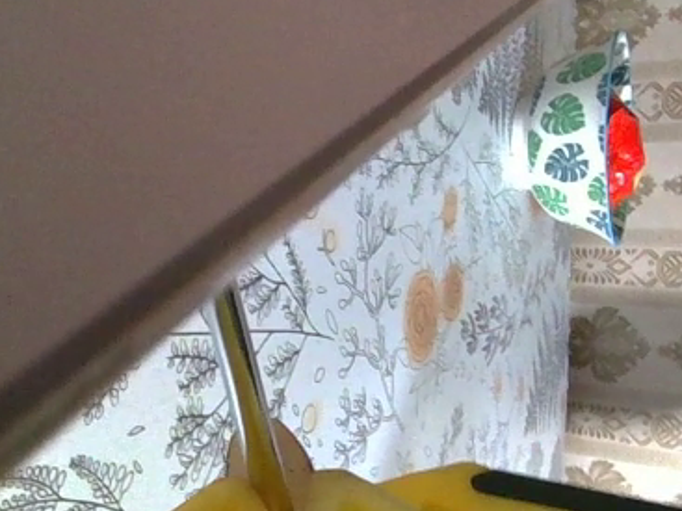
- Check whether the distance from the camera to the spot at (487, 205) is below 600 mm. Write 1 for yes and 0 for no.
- 1
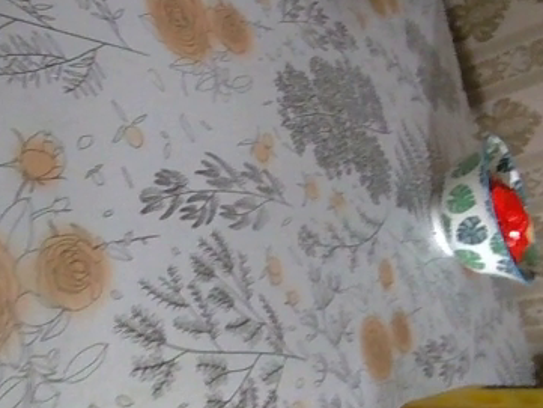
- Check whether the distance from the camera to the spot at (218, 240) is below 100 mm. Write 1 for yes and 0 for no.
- 0
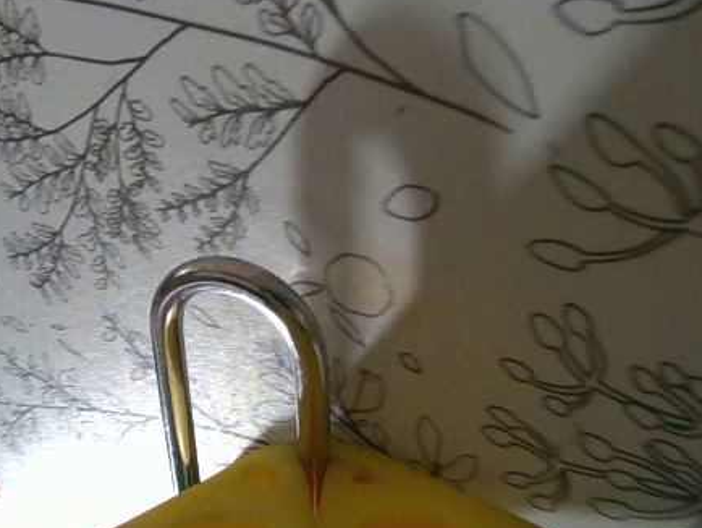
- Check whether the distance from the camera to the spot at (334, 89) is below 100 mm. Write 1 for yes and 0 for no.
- 1
